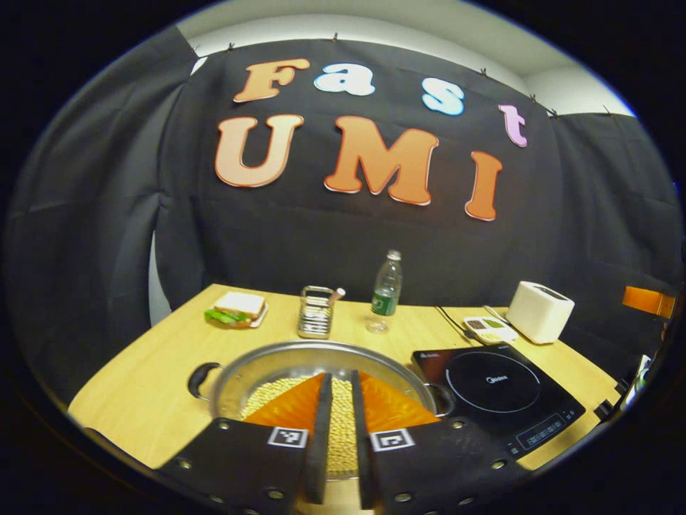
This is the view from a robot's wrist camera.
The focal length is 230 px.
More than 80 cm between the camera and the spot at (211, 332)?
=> nope
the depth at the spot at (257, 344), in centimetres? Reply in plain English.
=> From the viewpoint of this photo, the spot at (257, 344) is 43 cm away.
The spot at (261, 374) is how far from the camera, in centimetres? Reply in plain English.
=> From the viewpoint of this photo, the spot at (261, 374) is 28 cm away.
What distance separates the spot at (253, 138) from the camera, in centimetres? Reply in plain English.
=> The camera is separated from the spot at (253, 138) by 65 cm.
